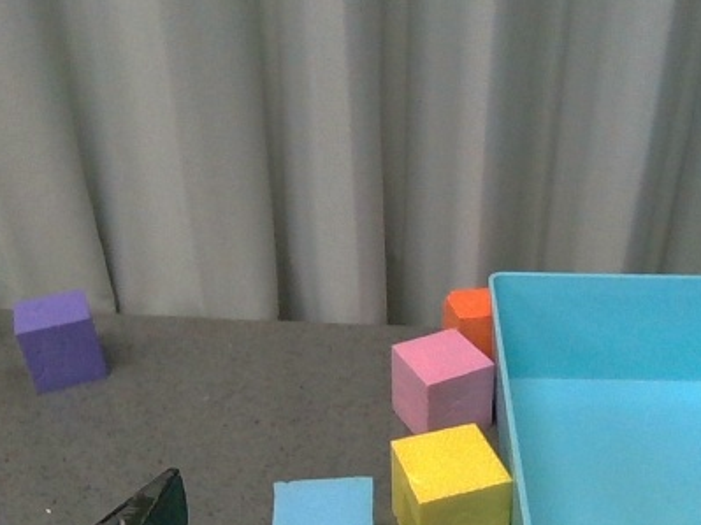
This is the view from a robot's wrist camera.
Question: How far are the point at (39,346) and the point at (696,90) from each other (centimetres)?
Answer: 61.8 cm

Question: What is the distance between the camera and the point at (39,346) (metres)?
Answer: 0.601 m

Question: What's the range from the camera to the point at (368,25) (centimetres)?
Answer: 60.4 cm

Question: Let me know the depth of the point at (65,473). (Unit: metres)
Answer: 0.522 m

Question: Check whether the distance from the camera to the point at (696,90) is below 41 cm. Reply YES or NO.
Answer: NO

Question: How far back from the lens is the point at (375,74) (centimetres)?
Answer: 62.4 cm

